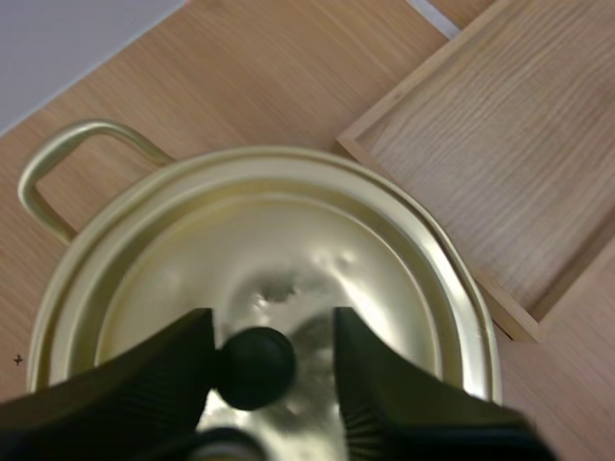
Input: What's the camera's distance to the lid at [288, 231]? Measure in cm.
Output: 15.7 centimetres
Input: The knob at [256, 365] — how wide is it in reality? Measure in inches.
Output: 1.0 inches
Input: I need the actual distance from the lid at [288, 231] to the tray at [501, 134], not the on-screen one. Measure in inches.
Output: 6.7 inches
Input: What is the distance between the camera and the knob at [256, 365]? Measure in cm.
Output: 11.9 centimetres
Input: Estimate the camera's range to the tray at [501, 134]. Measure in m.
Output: 0.242 metres
